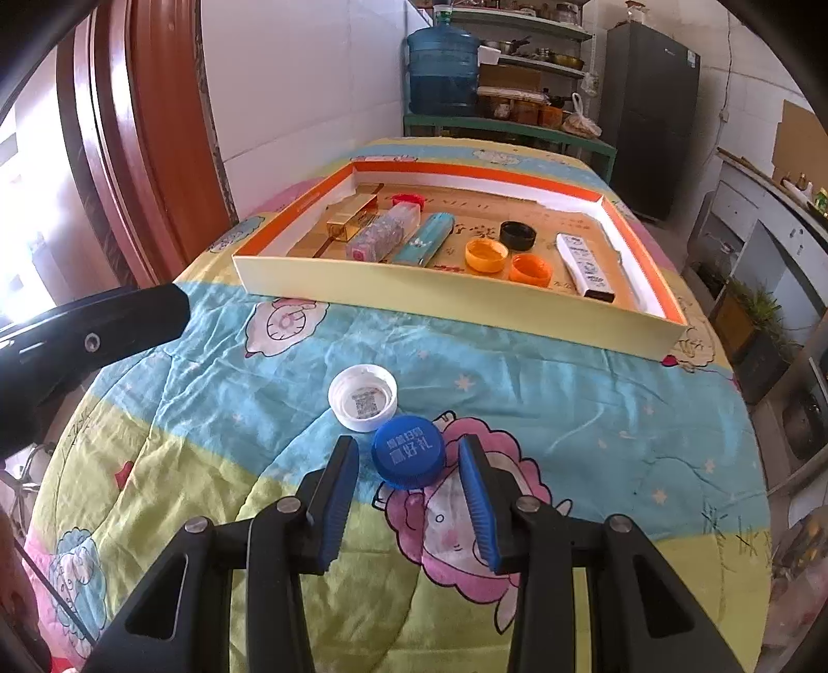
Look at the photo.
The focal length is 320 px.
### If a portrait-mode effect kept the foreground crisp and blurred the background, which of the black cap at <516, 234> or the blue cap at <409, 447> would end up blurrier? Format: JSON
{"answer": "the black cap"}

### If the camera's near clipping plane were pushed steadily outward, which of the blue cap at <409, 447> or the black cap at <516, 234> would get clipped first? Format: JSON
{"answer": "the blue cap"}

